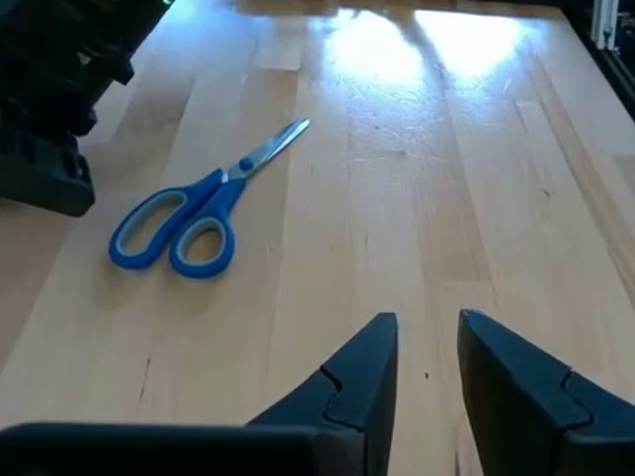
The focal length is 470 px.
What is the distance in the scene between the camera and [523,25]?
21.88 inches

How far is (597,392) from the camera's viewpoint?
6.1cm

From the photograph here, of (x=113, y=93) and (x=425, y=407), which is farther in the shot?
(x=113, y=93)

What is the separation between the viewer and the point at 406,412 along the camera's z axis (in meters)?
0.245

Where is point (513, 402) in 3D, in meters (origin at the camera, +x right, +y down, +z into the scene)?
(0.030, 0.025, 0.066)

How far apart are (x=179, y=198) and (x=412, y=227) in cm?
16.6

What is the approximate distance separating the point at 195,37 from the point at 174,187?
225 mm

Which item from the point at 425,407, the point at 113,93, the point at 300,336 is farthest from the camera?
the point at 113,93

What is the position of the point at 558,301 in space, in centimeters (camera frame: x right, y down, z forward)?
(16.0, 4.2, 29.1)

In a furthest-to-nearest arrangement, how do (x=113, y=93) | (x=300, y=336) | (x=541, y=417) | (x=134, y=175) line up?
(x=113, y=93) → (x=134, y=175) → (x=300, y=336) → (x=541, y=417)

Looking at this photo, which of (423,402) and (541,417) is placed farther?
(423,402)

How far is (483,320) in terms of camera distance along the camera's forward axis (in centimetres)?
9.4

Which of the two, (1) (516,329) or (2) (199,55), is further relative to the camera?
(2) (199,55)

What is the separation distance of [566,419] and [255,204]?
0.997 ft

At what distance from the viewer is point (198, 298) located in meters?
0.292

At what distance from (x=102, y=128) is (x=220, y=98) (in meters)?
0.100

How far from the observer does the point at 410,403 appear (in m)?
0.248

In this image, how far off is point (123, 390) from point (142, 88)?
0.945 ft

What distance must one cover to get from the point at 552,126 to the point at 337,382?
0.430 m

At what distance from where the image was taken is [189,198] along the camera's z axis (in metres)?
0.336

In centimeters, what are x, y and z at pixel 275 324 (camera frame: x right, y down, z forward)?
(-2.4, 5.2, 28.1)

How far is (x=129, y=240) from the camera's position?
32.1 cm

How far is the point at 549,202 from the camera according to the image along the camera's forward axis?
35.0cm
